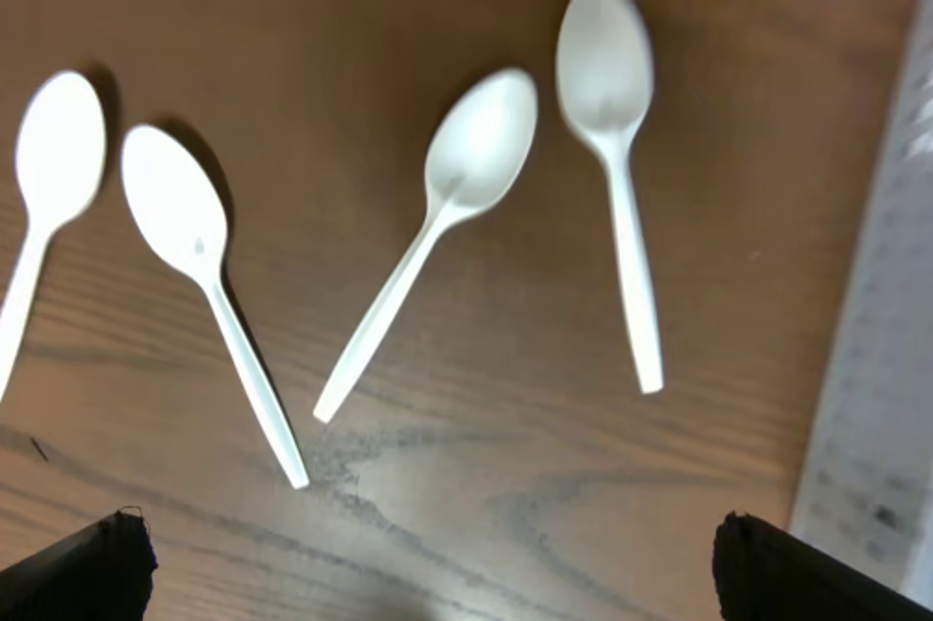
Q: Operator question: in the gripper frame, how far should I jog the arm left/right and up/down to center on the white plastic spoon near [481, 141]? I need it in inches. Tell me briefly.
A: You'd move 0.9 in to the right and 1.4 in up.
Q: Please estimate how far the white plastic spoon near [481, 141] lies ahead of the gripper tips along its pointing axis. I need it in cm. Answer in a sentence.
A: Ignoring sideways offset, the white plastic spoon near [481, 141] is ahead of the fingertips along the tool axis by 18.4 cm.
